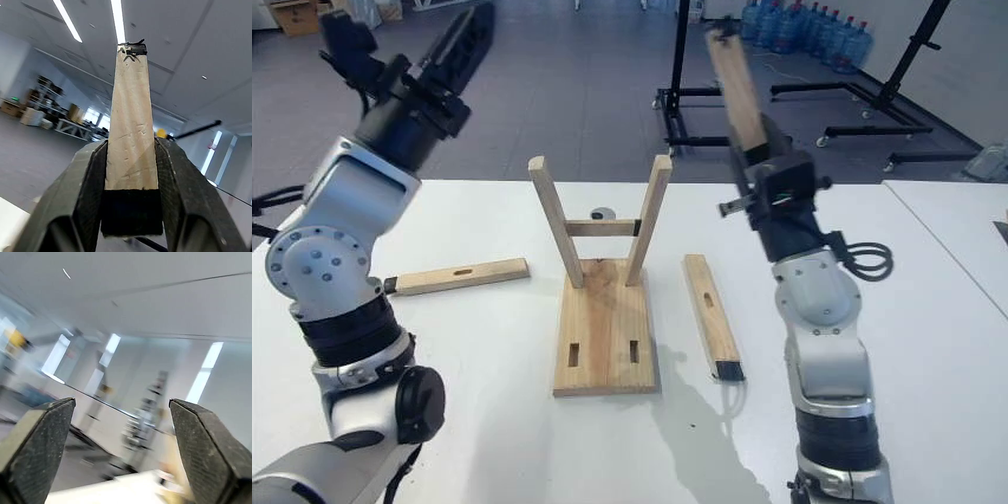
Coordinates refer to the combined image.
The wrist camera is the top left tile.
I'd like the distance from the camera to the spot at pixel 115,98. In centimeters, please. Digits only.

10.6

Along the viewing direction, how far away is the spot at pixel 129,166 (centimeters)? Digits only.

8.5

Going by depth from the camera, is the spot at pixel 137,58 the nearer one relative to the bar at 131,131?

No.

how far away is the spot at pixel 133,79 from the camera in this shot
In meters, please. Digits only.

0.111

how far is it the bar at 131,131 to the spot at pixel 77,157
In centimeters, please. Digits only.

3.4

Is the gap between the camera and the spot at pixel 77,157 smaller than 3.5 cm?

No.

